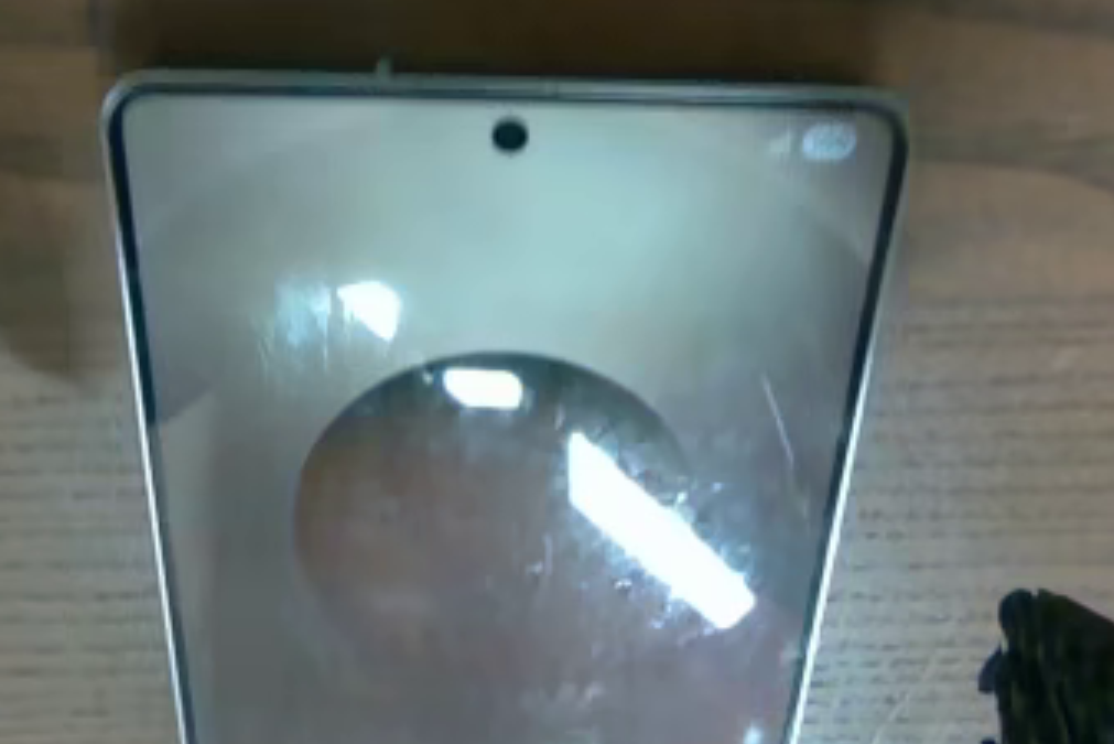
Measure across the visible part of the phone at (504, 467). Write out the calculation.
Physical span ~ 7.7 cm
Opposite edges: (143, 467), (844, 467)
Apparent span = 844 - 143 = 701 px
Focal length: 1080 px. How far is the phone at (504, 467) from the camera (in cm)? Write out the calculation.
Depth = focal length * physical span / apparent span = 1080 * 7.7 / 701 = 11.9 cm
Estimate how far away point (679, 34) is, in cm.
10.7
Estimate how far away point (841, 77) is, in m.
0.110
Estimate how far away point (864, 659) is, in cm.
14.3
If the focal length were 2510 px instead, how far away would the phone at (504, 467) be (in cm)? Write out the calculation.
Depth = focal length * physical span / apparent span = 2510 * 7.7 / 701 = 27.6 cm
